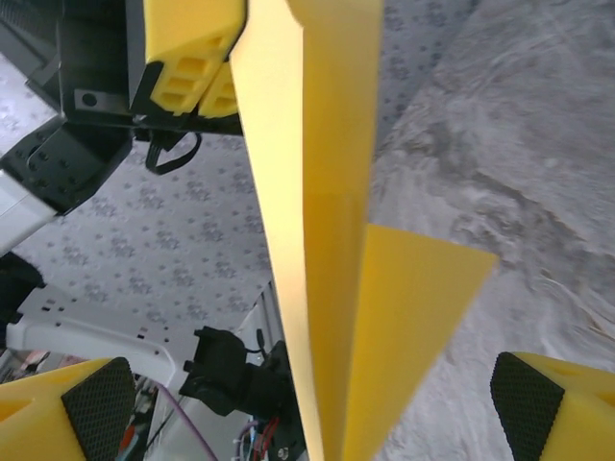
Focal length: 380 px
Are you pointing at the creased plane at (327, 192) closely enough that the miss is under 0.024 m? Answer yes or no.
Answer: No.
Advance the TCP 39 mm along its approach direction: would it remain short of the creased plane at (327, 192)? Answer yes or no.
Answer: No.
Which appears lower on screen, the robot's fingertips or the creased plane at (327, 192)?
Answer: The robot's fingertips.
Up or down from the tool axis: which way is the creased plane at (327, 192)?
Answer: Up.
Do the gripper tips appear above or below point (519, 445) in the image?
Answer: Above.
